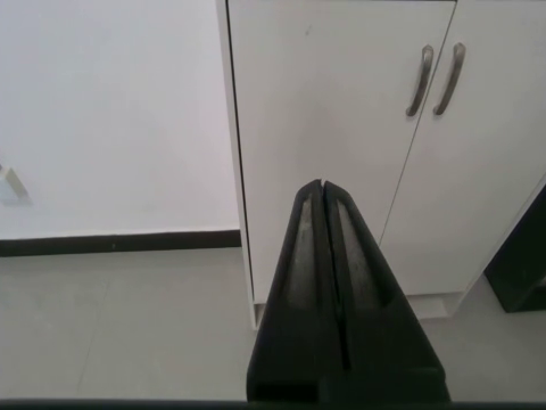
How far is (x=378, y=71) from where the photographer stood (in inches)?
16.08

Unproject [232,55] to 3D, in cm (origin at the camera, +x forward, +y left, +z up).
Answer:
(38.3, 4.0, 15.1)

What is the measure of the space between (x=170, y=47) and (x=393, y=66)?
407mm

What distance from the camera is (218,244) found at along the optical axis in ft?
3.304

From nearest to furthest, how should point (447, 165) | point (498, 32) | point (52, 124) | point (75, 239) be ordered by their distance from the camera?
point (498, 32)
point (447, 165)
point (52, 124)
point (75, 239)

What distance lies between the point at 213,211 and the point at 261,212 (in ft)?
1.297

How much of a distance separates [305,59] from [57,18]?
0.463 meters

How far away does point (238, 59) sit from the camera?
1.267ft

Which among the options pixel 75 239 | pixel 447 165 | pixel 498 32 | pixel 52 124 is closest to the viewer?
pixel 498 32

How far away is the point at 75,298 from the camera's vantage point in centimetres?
92.9

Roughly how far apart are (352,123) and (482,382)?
68.7cm

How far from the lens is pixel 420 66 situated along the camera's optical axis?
0.407 metres

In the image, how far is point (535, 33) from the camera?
15.37 inches

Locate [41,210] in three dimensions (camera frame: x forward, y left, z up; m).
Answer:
(0.908, 0.542, -0.012)

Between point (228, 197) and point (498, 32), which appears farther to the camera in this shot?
point (228, 197)

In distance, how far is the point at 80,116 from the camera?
2.423ft

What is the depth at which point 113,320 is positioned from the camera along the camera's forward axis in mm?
891

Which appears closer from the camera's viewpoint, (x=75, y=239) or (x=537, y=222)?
(x=537, y=222)

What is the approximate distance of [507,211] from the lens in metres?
0.604

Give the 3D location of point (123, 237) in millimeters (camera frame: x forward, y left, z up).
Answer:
(974, 379, -82)

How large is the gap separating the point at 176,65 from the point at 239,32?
1.111 feet

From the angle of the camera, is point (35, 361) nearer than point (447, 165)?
No

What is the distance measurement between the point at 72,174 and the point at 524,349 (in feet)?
3.582
